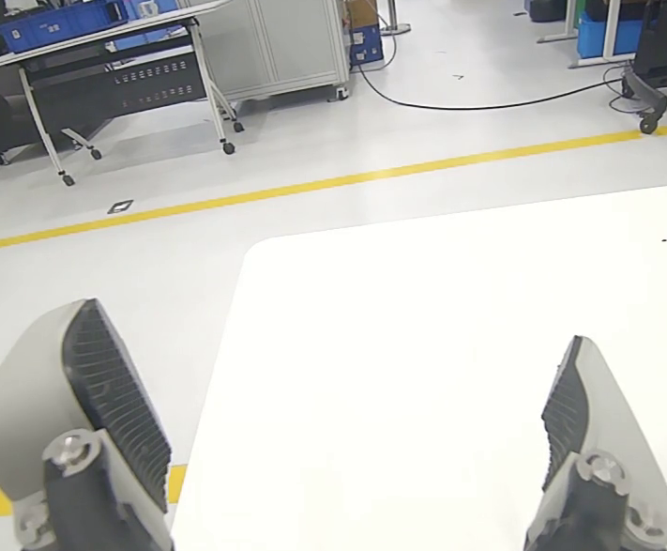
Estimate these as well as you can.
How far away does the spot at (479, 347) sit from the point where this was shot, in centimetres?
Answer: 34.4 centimetres
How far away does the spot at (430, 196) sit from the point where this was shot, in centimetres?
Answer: 204.5 centimetres
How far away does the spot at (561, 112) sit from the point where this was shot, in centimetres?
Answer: 249.1 centimetres
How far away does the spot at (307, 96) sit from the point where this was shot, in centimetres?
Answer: 352.3 centimetres
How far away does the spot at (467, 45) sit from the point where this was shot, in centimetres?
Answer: 388.8 centimetres
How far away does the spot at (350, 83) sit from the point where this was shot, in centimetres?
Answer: 360.3 centimetres
